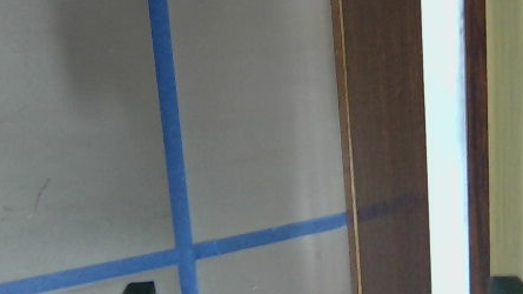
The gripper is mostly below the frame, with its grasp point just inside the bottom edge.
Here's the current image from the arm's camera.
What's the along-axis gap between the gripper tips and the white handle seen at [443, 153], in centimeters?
approximately 1.8cm
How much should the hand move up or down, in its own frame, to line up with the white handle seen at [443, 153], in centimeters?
up: 3.7cm
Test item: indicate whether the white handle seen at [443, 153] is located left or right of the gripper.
right
